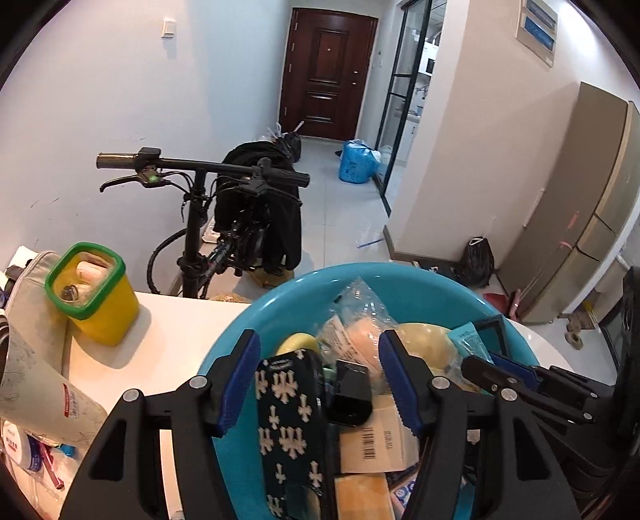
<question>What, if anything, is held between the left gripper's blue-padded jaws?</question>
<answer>Possibly a black patterned case; contact is unclear</answer>
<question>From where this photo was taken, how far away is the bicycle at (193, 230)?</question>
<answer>51.5 cm</answer>
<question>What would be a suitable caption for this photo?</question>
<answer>Two black grippers reach over a tub of assorted items in a white-walled home.</answer>
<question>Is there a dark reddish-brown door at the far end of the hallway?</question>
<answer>Yes, a dark reddish-brown door stands at the far end of the hallway.</answer>
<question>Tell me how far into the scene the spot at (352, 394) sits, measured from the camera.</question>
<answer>14.3 cm</answer>
